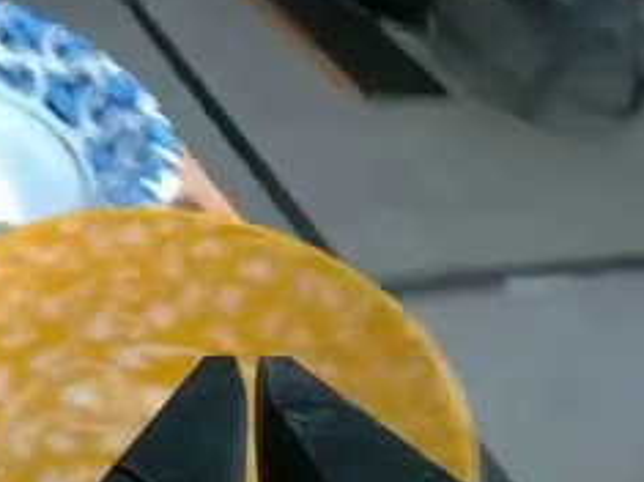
I want to know how far pixel (456, 283) is from the camera. (in feet)

approx. 7.5 feet

Let me know the depth of pixel (554, 198). (in feet)

approx. 9.3 feet

Does pixel (563, 171) appear deeper in the image than pixel (483, 360)? Reply YES or NO.

YES

Pixel (267, 75) is how far from the camera (feet)?

approx. 9.3 feet

Is pixel (450, 338) further back in the scene than pixel (294, 47)? Reply YES or NO.

NO

